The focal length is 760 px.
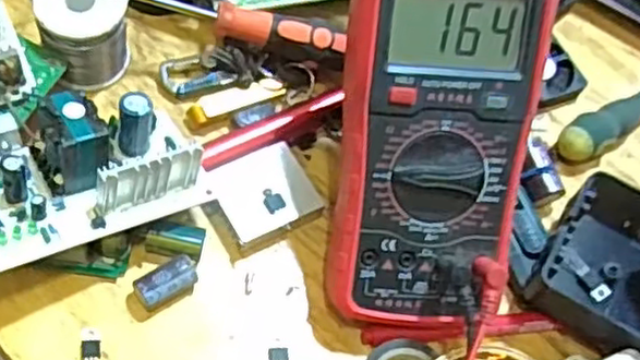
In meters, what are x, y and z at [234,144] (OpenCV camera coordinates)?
(-0.050, -0.020, 0.436)

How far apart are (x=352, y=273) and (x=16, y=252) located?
16.9 centimetres

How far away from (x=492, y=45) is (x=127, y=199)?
19.2cm

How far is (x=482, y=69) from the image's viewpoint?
38.3 cm

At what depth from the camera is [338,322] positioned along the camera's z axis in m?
0.41

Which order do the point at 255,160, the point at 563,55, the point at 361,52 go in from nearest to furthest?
the point at 361,52
the point at 255,160
the point at 563,55

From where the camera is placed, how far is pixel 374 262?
389 mm

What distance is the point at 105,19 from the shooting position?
427 mm

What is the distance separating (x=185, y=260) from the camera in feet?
1.31

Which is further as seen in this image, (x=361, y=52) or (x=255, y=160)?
(x=255, y=160)

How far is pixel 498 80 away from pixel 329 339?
15.5cm

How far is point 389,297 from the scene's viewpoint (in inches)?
15.48

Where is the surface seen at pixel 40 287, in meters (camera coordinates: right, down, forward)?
(-0.152, 0.058, 0.391)

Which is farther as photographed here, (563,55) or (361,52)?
(563,55)

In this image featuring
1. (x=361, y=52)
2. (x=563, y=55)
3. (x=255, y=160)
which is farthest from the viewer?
(x=563, y=55)

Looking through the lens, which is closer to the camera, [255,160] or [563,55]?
[255,160]

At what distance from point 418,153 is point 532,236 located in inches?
3.99

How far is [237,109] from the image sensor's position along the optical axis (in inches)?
18.02

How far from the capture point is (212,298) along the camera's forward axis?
0.41 metres

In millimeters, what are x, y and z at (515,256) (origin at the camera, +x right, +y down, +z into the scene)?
(105, 44, 444)

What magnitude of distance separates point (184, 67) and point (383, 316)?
199 millimetres

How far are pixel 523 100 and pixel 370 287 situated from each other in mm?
114

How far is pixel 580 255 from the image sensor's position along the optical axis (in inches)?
17.38
